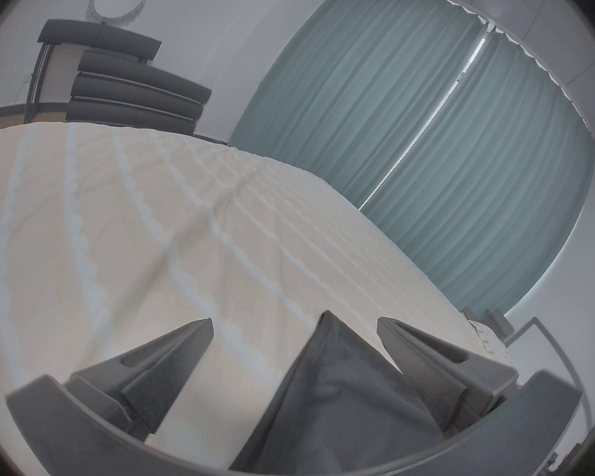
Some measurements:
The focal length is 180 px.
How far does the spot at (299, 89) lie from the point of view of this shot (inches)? Roughly 55.6 in from the viewpoint.
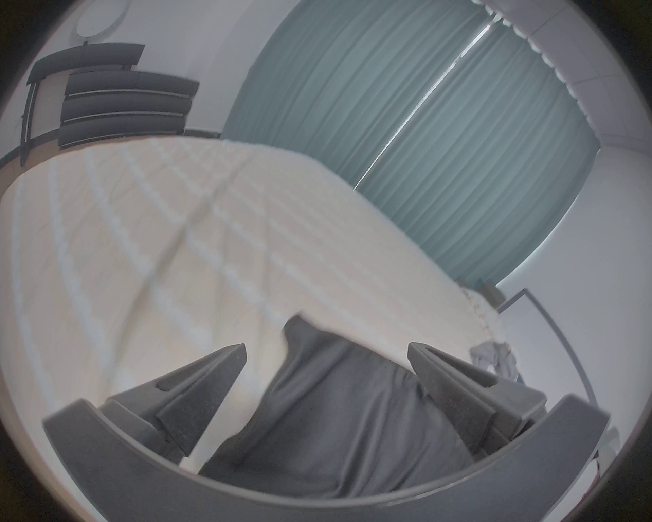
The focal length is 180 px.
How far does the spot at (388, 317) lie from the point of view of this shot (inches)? Roughly 13.5 in from the viewpoint.
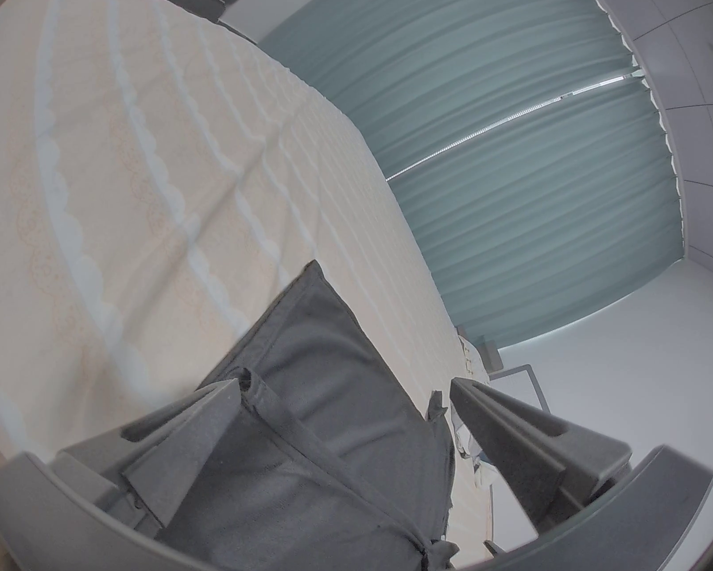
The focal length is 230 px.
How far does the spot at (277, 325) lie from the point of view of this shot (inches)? Roughly 7.3 in from the viewpoint.
